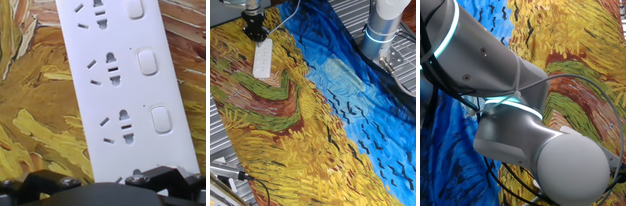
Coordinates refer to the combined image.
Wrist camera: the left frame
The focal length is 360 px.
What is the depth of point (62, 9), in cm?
25.4
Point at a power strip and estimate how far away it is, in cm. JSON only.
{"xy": [123, 74], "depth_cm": 25.1}
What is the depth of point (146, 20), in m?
0.26
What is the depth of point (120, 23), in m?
0.26
